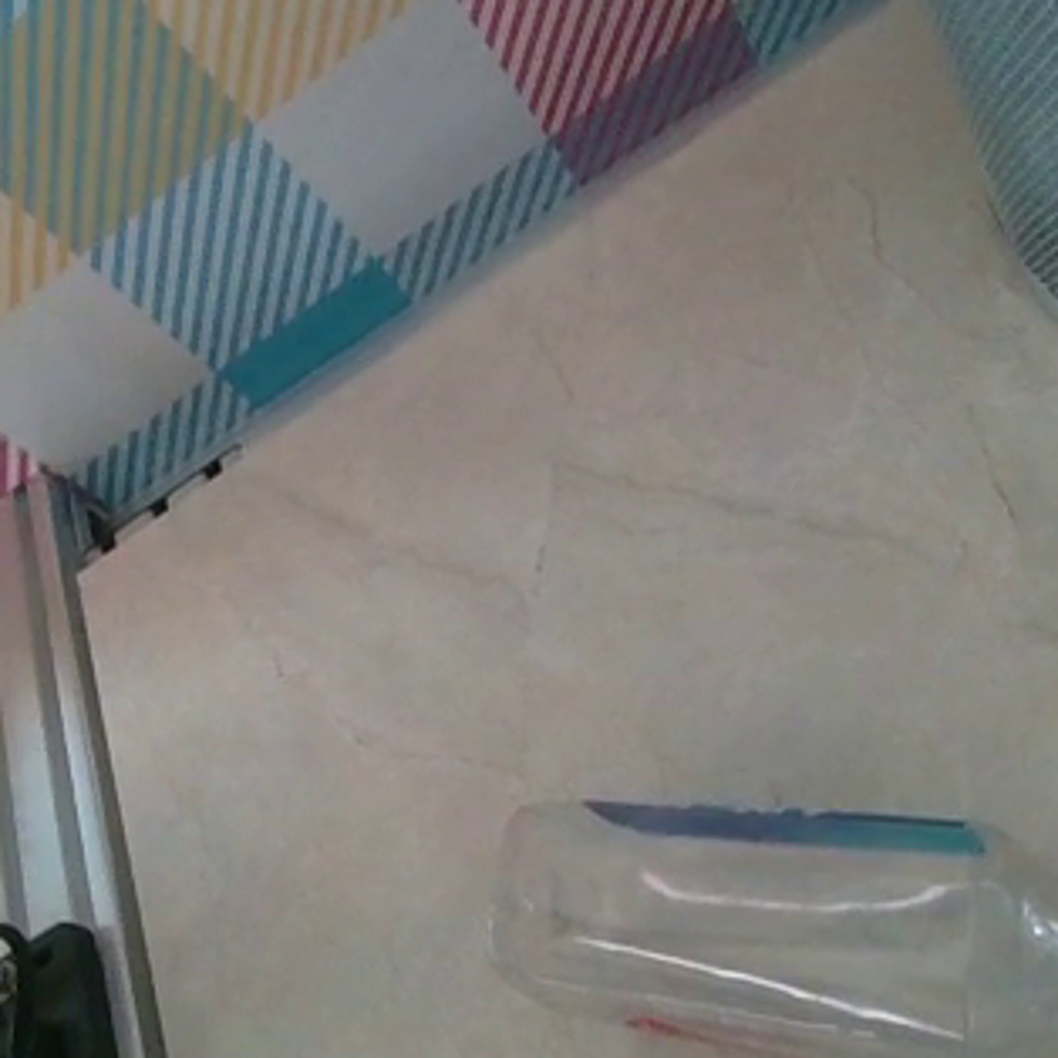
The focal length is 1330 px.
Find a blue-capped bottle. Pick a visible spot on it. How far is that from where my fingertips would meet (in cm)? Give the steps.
Where the fingertips would meet: at (430, 1043), depth ≈ 9.3 cm
Blue-capped bottle: at (891, 941), depth ≈ 29.6 cm
Forward = object depth - fingertip depth = 29.6 - 9.3 = 20.3 cm
Right of the fingertips ≈ 10.7 cm
Down from the fingertips ≈ 5.4 cm
Straight-line distance = √(forward² + right² + down²) = √(20.3² + 10.7² + 5.4²) = 23.6 cm
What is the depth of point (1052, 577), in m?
0.347
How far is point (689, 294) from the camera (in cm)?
45.1
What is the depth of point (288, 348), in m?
0.588
